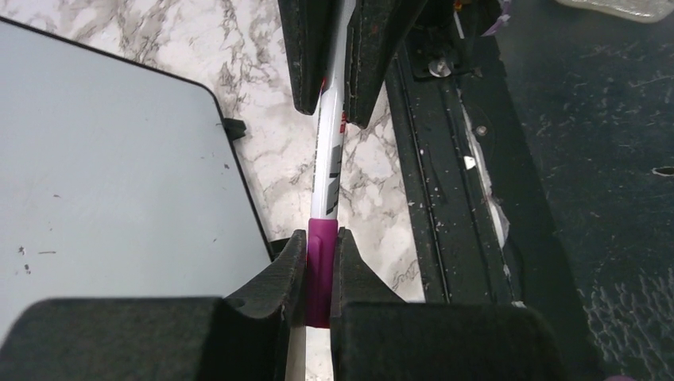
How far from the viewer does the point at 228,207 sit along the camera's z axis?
0.340 meters

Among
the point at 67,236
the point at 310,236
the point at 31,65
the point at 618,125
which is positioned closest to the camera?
the point at 310,236

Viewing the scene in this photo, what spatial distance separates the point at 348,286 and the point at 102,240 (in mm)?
226

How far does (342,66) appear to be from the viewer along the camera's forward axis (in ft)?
0.393

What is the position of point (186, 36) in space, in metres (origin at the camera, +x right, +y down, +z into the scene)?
(-0.218, -0.224, 0.485)

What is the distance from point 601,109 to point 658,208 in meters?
0.126

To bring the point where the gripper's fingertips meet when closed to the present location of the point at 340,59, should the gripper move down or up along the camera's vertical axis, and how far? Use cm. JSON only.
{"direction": "up", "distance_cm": 6.6}

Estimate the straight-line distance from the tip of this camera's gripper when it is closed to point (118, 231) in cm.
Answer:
18.2

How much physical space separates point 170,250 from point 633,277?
0.431 m

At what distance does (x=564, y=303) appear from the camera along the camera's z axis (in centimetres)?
33.4

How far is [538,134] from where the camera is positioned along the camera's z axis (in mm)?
395

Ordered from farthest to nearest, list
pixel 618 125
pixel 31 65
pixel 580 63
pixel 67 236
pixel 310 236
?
1. pixel 580 63
2. pixel 618 125
3. pixel 31 65
4. pixel 67 236
5. pixel 310 236

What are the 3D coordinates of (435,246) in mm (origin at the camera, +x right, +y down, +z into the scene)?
(100, 55, 364)

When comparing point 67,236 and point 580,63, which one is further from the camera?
point 580,63

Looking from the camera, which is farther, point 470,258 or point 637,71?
point 637,71

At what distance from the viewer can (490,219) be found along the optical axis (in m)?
0.369

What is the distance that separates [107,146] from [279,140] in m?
0.185

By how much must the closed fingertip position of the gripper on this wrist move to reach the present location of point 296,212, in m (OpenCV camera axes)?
(-0.041, 0.001, 0.237)

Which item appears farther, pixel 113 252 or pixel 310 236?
pixel 113 252

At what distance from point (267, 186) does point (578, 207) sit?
0.341m

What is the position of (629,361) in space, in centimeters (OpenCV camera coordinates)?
(26.6, 15.4, 31.4)

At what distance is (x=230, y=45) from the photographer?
18.63 inches

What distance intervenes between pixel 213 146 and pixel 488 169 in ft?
0.995

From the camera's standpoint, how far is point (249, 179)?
404 mm

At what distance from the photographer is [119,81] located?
31.7 centimetres

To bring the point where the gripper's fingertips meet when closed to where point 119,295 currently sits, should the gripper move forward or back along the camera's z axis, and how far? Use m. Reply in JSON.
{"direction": "forward", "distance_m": 0.077}

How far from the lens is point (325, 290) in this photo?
0.082m
